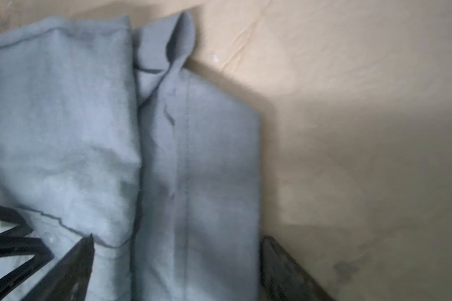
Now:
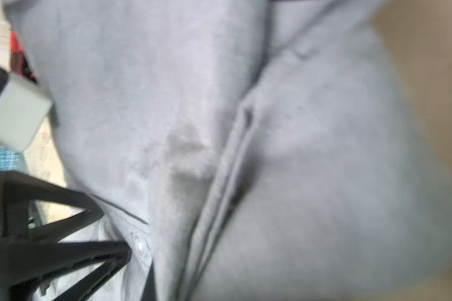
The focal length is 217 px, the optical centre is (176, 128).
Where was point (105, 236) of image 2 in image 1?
hidden
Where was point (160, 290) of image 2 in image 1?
moved
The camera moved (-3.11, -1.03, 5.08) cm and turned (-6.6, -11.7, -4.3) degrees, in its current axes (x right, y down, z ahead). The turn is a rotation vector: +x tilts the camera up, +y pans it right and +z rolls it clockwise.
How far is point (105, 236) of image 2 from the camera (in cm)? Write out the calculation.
Same point in image 1: hidden, so can't triangulate
Estimated depth ≈ 18.5 cm
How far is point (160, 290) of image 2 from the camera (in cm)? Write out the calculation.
Same point in image 1: it moved, so can't triangulate
Estimated depth ≈ 6.5 cm
